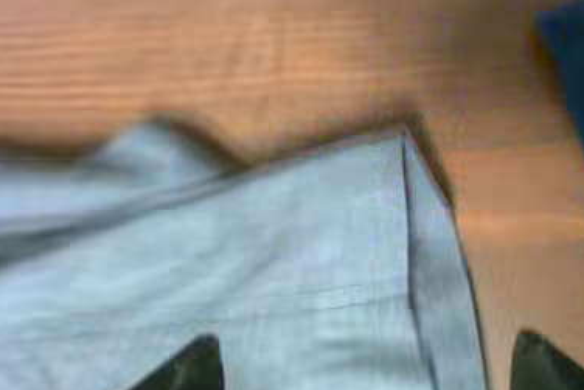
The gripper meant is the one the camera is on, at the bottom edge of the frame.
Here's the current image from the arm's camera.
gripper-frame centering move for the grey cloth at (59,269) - left 0.155 metres / down 0.072 metres
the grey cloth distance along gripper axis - 0.142 metres
